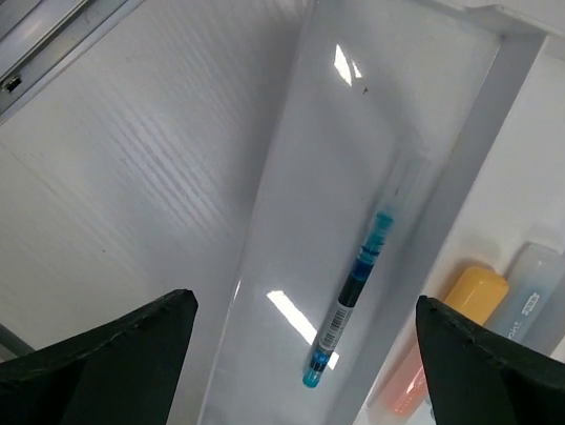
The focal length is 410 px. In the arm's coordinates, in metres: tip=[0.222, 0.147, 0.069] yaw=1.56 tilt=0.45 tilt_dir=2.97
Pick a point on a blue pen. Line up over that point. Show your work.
Blue pen: at (406, 168)
Spot straight below the gripper: (298, 239)
Error right in the picture ≈ 0.051 m
Error up in the picture ≈ 0.035 m
Picture right, in the arm's axes = (cos(yaw), sin(yaw)) = (cos(1.56), sin(1.56)) = (0.011, 1.000)
Picture up, in the arm's axes = (-sin(yaw), cos(yaw)) = (-1.000, 0.011)
Move = error right · picture right + error up · picture up = 0.051 · (0.011, 1.000) + 0.035 · (-1.000, 0.011) = (-0.034, 0.051) m
Goal = tip + move = (0.222, 0.147) + (-0.034, 0.051) = (0.188, 0.198) m
Length of the move = √((-0.034)² + 0.051²) = 0.061 m
Lined up to begin with (within 0.02 m)? 0.061 ≥ 0.02, so no
